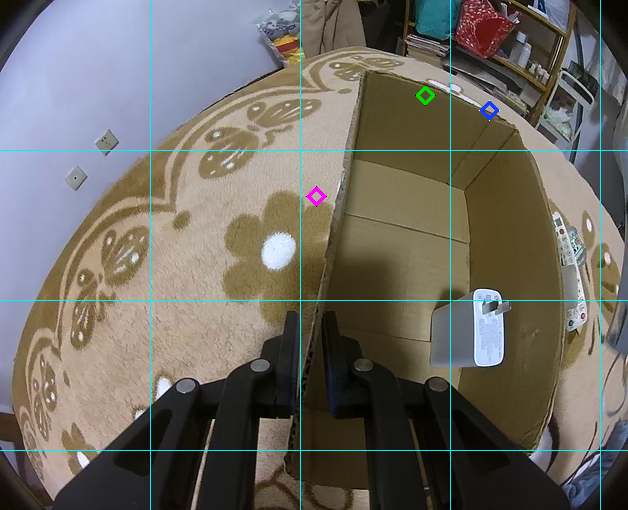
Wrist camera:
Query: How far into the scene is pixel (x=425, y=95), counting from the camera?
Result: approx. 14.1 centimeters
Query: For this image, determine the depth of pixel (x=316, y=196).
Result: approx. 23.4 centimeters
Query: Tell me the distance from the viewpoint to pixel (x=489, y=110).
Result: approx. 29.2 centimeters
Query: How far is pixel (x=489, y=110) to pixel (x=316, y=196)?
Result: approx. 38.8 centimeters
